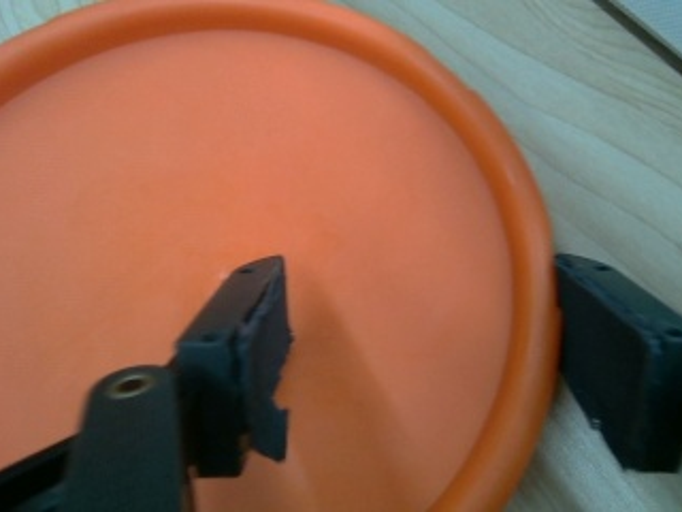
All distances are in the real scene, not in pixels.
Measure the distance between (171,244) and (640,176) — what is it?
12.0cm

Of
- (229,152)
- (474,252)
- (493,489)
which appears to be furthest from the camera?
(229,152)

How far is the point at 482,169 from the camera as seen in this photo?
104mm

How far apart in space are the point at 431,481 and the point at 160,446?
0.049 m

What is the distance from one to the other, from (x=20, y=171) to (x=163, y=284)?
58mm

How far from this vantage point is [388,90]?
0.123m

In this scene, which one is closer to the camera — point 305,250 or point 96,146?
point 305,250

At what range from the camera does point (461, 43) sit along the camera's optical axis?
14.2 cm

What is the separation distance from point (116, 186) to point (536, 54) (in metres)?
0.125

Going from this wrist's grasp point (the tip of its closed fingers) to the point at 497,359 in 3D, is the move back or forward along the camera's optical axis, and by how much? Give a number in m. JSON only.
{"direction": "back", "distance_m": 0.024}

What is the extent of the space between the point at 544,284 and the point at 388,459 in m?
0.045

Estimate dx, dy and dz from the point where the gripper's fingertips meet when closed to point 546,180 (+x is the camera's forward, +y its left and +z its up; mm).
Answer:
(8, -37, 29)

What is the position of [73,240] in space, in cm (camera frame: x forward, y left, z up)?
(11.4, 6.3, 0.4)

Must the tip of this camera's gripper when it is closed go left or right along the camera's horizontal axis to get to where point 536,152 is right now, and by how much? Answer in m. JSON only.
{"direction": "right", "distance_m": 0.036}

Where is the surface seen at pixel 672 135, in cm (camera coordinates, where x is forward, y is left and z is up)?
(11.9, -9.1, 3.3)

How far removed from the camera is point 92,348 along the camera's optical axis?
10.1cm

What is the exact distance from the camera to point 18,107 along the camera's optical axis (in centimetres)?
14.0

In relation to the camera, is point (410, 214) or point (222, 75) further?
point (222, 75)

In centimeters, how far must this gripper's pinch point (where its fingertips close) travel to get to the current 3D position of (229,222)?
4.7

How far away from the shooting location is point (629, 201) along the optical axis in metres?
0.113

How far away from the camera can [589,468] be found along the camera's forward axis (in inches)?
3.59

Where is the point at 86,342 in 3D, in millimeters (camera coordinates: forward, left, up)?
(102, 54, -18)

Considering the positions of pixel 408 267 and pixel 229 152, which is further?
pixel 229 152

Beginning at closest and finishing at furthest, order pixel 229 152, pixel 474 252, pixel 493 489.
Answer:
pixel 493 489
pixel 474 252
pixel 229 152

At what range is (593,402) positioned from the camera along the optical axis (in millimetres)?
75

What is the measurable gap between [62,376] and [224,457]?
51 mm

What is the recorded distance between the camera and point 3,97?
5.53 inches
